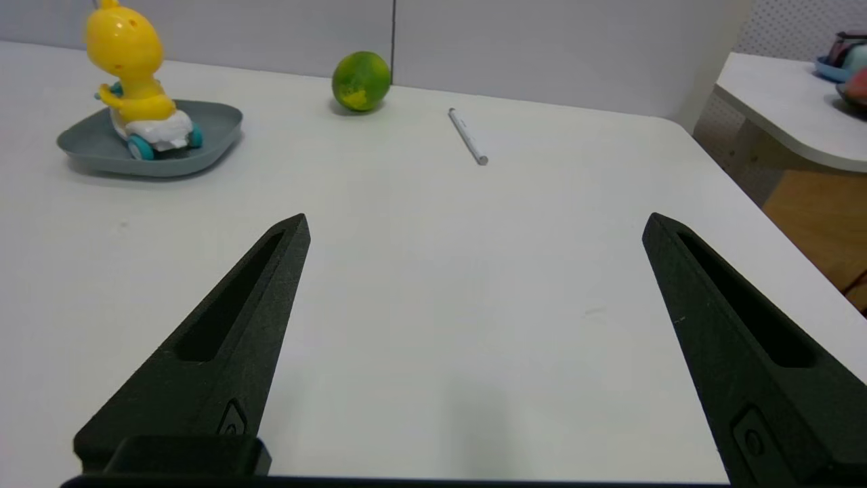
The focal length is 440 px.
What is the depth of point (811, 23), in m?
1.106
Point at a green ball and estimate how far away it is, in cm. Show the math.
Position in the image: (362, 75)
Edges: (340, 103), (381, 58)
Size in the image = sqrt((381 - 340)^2 + (103 - 58)^2) = 61 px
Actual size: about 7.0 cm
Depth = focal length * actual size / size in the image = 440 * 7.0 / 61 = 50.5 cm
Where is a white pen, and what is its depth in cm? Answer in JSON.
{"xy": [479, 156], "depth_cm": 45.0}
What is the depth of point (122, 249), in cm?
30.0
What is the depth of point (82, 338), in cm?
24.1
